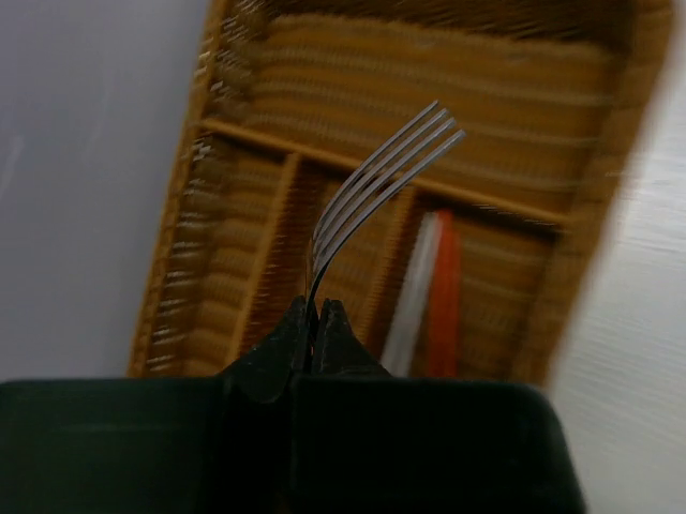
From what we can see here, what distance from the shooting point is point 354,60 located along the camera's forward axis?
313 millimetres

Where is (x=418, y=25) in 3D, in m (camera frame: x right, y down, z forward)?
(0.058, -0.164, 0.290)

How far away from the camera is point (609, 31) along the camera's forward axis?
0.745 feet

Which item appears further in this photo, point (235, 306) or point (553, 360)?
point (235, 306)

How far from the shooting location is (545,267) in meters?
0.260

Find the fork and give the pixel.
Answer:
(378, 182)

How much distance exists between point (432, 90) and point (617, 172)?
0.137 m

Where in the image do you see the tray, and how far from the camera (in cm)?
(481, 86), 27.3 cm

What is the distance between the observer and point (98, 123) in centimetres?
35.2

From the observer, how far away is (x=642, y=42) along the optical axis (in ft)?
0.636

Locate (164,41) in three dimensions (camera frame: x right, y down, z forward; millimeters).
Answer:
(-155, -200, 379)

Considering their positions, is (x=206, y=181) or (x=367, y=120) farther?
(x=206, y=181)

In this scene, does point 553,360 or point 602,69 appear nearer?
point 553,360

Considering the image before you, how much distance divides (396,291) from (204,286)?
0.187m

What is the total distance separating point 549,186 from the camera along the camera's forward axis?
0.843 ft

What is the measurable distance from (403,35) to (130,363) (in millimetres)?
338

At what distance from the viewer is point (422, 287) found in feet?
0.958

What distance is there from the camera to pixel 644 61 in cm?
19.1

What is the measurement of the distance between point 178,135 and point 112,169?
0.256 ft
